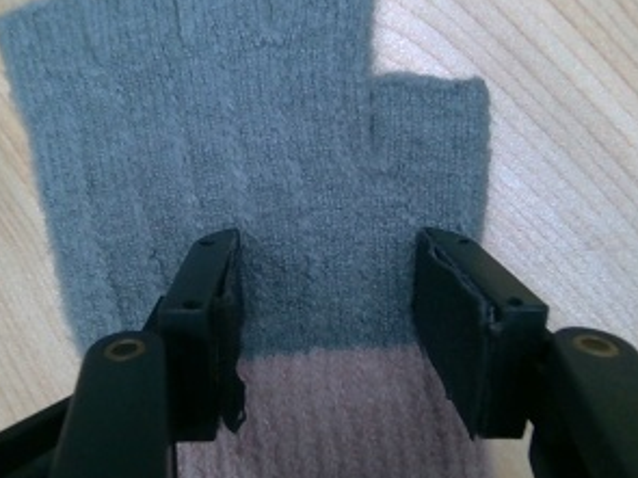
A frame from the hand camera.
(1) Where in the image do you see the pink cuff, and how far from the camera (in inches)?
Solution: (329, 429), 4.5 inches
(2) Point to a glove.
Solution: (264, 137)
